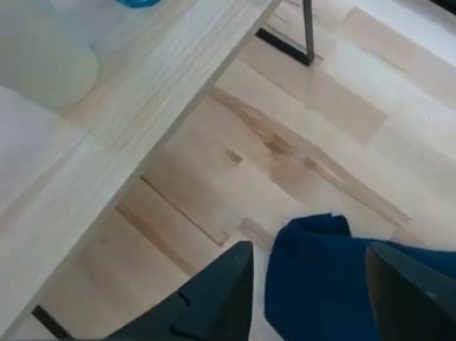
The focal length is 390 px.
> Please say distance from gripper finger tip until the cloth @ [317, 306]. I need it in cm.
25.2cm
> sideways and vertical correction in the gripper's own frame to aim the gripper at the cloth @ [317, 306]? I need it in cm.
2.0cm to the right, then 16.0cm down
